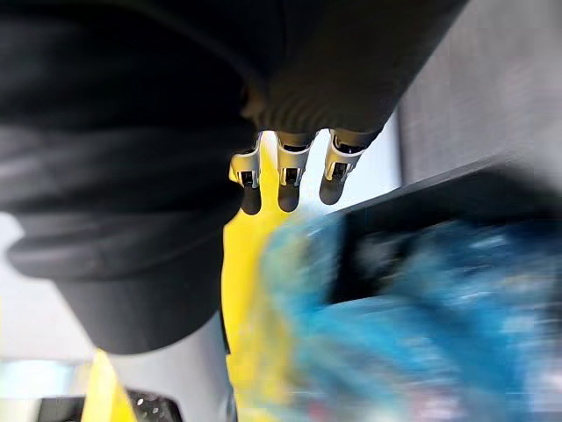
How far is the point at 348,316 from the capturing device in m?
0.28

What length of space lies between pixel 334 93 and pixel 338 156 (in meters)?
0.06

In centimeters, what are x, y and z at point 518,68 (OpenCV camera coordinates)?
(54.1, -34.1, 57.3)

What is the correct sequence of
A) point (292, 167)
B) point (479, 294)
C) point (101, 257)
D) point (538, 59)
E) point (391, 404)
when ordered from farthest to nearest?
point (538, 59)
point (479, 294)
point (391, 404)
point (292, 167)
point (101, 257)

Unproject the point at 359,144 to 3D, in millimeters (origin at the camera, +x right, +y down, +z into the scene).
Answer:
(38, -34, 116)

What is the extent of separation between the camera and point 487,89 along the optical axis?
24.54 inches

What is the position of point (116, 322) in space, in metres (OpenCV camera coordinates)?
(-0.036, 0.023, 0.062)

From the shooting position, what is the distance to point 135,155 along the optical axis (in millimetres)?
48

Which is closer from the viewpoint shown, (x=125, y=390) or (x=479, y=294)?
(x=125, y=390)

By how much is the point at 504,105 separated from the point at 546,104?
0.262 feet

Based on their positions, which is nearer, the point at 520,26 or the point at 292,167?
the point at 292,167

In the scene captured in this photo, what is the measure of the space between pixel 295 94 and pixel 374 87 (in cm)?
2.2

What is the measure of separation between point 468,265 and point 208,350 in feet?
1.00

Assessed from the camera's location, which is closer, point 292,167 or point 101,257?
point 101,257

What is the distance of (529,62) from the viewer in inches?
21.86

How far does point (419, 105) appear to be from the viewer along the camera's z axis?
78.2 centimetres

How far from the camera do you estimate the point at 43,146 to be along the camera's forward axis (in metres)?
0.04

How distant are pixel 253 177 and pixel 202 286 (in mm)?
91

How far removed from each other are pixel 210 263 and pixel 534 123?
745 mm

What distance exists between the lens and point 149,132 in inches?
1.86

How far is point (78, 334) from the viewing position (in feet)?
0.95

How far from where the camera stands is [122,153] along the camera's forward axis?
0.05 meters

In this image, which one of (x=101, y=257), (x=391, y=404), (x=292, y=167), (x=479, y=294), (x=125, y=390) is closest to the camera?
(x=101, y=257)
